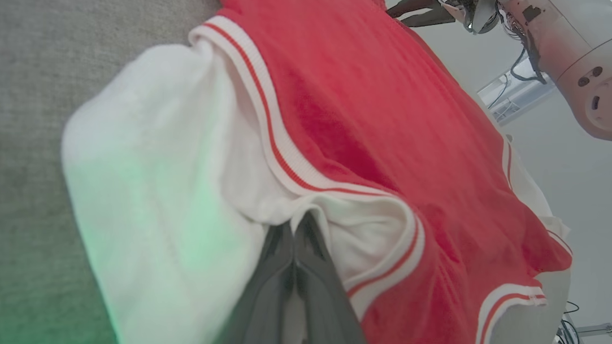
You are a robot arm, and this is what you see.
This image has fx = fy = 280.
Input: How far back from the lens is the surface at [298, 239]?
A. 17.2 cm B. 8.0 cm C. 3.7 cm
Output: B
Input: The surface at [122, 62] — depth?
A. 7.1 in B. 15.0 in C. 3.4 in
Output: C
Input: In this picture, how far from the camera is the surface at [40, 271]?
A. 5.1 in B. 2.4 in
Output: B
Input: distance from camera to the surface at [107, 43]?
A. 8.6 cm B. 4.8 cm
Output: A
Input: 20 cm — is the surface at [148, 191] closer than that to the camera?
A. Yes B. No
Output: A
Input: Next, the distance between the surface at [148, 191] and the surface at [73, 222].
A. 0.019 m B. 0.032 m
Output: A
